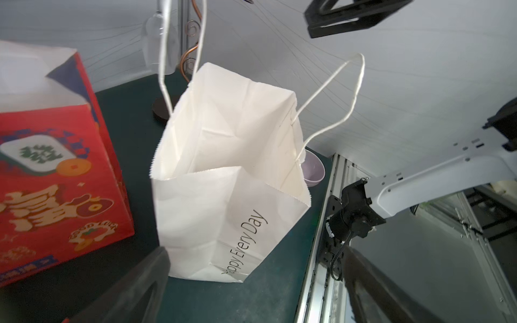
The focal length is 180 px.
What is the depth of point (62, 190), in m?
0.202
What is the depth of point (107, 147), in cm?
24.5
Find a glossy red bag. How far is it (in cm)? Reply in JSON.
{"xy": [55, 179], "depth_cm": 18.9}
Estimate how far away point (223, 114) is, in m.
0.320
